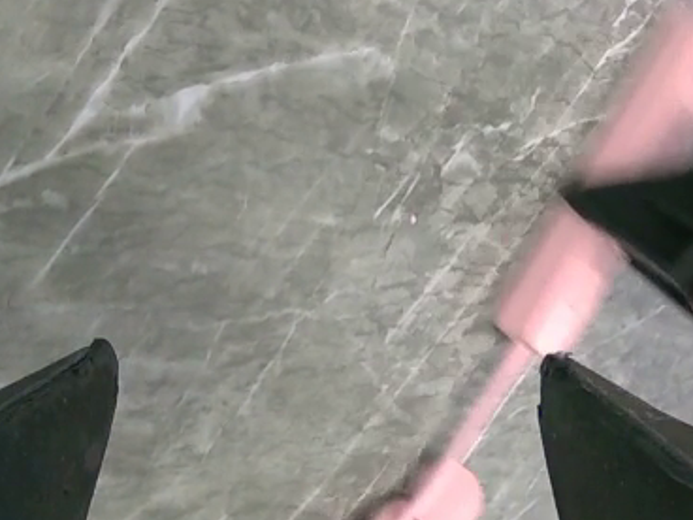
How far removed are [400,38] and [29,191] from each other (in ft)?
0.512

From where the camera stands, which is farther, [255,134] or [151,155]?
[255,134]

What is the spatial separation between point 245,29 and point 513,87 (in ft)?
0.468

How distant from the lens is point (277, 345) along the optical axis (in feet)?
1.029

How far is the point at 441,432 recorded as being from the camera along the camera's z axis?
0.395 metres

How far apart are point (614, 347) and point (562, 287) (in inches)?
4.25

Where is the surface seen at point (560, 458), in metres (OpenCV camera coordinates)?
(0.039, 0.036, 0.131)

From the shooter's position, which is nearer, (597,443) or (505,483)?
(597,443)

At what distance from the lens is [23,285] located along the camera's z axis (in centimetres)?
24.5

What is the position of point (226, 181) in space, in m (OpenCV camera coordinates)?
(-0.045, -0.029, 0.278)

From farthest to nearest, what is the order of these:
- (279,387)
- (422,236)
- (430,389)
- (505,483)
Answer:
(505,483) → (430,389) → (422,236) → (279,387)

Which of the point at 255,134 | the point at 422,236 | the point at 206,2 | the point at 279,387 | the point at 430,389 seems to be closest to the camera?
the point at 206,2

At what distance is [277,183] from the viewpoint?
29.0 cm

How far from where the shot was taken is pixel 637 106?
39.4cm

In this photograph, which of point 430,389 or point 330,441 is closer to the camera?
point 330,441

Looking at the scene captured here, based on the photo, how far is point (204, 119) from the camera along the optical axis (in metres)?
0.265

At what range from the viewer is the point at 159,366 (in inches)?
11.17

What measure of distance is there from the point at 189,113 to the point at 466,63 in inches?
5.19

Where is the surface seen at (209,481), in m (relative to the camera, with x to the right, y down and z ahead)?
(-0.059, 0.095, 0.314)

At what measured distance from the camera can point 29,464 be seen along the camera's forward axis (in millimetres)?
110

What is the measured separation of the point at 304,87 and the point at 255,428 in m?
0.146

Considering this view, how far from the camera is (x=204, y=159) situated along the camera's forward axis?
0.885 feet
